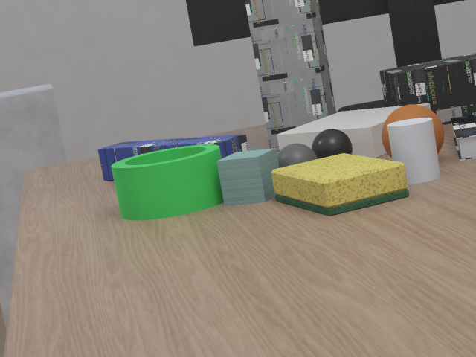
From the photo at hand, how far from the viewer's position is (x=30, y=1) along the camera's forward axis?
4003mm

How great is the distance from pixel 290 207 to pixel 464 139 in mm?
188

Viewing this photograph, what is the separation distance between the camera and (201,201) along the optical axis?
101.4 centimetres

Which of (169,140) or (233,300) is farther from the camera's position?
(169,140)

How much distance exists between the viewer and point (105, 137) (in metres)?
4.159

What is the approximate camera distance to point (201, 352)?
1.981 ft

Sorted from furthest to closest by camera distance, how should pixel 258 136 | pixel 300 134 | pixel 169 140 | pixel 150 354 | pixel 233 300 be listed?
1. pixel 258 136
2. pixel 169 140
3. pixel 300 134
4. pixel 233 300
5. pixel 150 354

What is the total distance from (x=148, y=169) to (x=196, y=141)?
20.9 centimetres

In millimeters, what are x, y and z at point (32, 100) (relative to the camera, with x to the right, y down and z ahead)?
(-429, -162, 2383)

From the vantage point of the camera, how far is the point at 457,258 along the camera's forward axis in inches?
27.66

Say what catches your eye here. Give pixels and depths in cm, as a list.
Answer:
- cube (248, 176): 100.2 cm
- sponge (340, 184): 89.2 cm

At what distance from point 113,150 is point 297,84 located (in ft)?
0.722

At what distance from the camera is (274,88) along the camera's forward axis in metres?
1.288

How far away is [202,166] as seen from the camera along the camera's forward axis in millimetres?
1014

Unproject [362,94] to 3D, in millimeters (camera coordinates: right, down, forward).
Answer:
(506, -343, 4643)

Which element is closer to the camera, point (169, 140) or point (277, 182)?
point (277, 182)

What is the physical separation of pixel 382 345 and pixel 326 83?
0.765 m

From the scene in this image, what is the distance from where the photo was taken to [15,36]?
398.6cm
